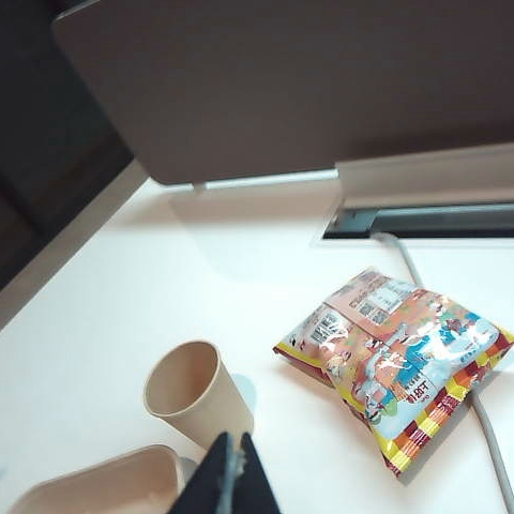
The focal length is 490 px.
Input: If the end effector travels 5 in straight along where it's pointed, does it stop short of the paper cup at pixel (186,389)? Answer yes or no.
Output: Yes
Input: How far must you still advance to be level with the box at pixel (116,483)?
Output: Roughly 0.208 m.
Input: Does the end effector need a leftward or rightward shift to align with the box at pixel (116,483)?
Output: Left, no doubt.
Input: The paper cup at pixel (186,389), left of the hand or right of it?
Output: Left, judging by the image.
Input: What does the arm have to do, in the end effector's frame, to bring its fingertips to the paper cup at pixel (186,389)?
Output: Shift 0.081 m to the left, 0.262 m down and 0.258 m forward.
